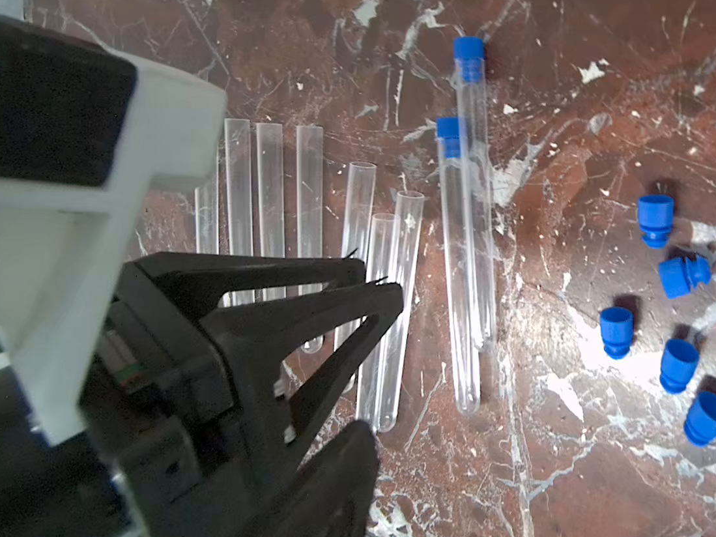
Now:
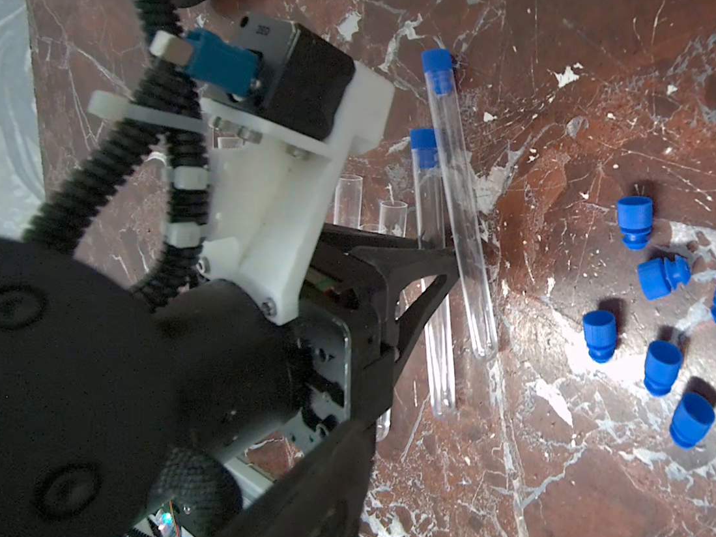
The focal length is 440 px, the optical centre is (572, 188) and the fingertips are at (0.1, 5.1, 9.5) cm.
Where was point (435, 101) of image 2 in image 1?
[460, 90]
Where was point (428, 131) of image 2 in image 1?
[451, 120]
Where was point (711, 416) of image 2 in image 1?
out of view
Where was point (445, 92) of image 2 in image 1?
[473, 80]
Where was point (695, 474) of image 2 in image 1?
[706, 471]
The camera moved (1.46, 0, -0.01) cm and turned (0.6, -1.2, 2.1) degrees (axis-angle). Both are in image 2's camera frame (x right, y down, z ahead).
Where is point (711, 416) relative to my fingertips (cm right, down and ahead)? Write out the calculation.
In image 1: out of view, so can't triangulate
Estimated depth ≈ 19.1 cm
Right of the camera ≈ 6.1 cm
Down from the camera ≈ 9.2 cm
Offset = (right, down, depth) - fingertips = (6.1, 9.2, 19.1) - (0.1, 5.1, 9.5) = (6.0, 4.1, 9.6) cm
Between the fingers? no
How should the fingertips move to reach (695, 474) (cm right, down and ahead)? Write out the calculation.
In image 1: (706, 471)
Lens distortion: small
Without the rotation = (706, 471) rotated by (-0.6, 1.2, -2.1) degrees = (728, 474)
Shift in x = 728 - 695 = 33 px
Pixels from centre = 728 - 572 = 156 px
Depth = (focal length * move right - pixels from centre * move ahead) / shift = (440 * 1.46 - 156 * (-0.01)) / 33 = (642.4 - (-1.56)) / 33 = 643.96 / 33 = 19.5 cm
Right of the camera ≈ 5.5 cm
Down from the camera ≈ 11.8 cm
Offset = (right, down, depth) - fingertips = (5.5, 11.8, 19.5) - (0.1, 5.1, 9.5) = (5.4, 6.7, 10.0) cm
Between the fingers? no
